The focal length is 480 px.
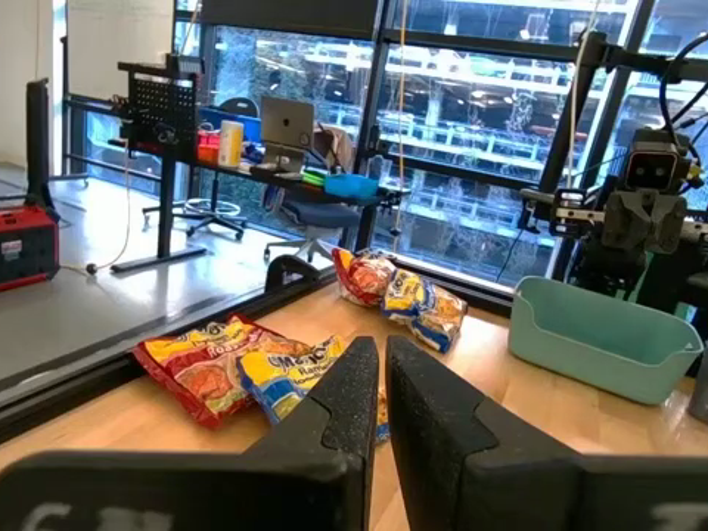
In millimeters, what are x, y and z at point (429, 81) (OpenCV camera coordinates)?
(510, -1244, 3270)

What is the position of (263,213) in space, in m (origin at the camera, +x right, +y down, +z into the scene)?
(-0.751, -0.430, 3.915)

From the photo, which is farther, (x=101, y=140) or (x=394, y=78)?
(x=101, y=140)

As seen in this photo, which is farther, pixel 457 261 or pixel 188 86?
pixel 457 261

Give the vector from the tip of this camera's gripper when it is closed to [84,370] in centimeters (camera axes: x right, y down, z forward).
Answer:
(-22.5, 6.6, 26.7)

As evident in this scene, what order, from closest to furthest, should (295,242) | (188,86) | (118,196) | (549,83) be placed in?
(188,86) < (549,83) < (295,242) < (118,196)

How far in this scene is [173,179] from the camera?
287.2 centimetres

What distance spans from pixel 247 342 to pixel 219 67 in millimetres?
3827

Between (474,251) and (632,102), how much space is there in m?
1.264

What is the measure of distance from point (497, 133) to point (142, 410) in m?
3.188

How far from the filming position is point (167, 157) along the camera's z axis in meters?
2.316

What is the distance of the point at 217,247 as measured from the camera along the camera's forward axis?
354.3 centimetres

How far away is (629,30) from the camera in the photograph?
2.764 m

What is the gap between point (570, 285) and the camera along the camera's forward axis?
66.2 centimetres

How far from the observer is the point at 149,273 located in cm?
284.9

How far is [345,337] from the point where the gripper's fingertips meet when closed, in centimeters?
47.1

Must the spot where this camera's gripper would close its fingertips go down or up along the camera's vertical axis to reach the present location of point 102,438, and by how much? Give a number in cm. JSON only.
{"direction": "down", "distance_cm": 10.5}

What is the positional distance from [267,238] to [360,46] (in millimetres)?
1626

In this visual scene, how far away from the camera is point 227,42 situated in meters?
3.683

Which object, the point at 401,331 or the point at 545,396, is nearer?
the point at 545,396

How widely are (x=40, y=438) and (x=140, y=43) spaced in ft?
12.162

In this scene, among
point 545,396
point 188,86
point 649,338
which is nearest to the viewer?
point 545,396

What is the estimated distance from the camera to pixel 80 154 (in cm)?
396.1

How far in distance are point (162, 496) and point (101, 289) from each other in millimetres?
2816

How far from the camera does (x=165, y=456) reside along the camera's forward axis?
1.37 inches

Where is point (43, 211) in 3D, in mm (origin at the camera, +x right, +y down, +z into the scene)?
(-1604, -278, 2383)

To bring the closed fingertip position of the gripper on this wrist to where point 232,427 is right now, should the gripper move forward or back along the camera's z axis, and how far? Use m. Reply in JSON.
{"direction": "forward", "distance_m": 0.265}
